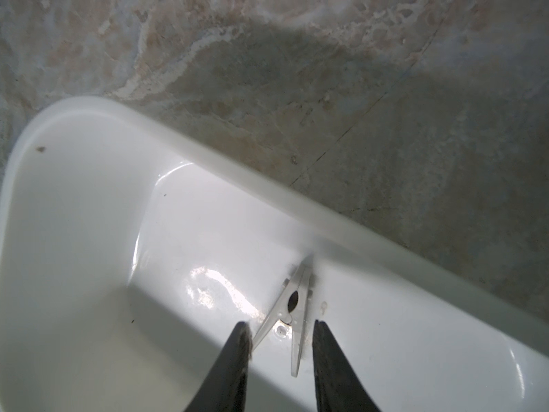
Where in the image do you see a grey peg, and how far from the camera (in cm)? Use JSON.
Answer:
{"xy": [291, 303], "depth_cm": 12.8}

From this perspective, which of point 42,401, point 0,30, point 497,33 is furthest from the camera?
point 0,30

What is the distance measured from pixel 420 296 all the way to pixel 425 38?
11.1 cm

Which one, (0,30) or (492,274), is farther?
(0,30)

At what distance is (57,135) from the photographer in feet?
0.30

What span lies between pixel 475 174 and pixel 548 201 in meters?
0.03

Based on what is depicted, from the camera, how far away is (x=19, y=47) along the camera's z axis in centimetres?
16.4

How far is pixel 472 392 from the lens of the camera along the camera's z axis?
112 mm

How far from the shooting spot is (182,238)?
145mm

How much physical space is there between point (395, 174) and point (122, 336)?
0.19m

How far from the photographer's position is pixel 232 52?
125 mm

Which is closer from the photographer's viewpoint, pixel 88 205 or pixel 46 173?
pixel 46 173

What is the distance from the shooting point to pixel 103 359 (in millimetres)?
144

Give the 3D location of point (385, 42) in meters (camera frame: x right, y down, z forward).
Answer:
(0.052, -0.071, 0.107)

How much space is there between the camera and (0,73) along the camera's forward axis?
171 mm

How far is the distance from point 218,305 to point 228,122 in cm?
10.3

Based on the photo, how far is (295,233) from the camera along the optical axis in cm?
12.4

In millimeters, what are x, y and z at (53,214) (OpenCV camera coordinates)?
(-103, 4, 108)
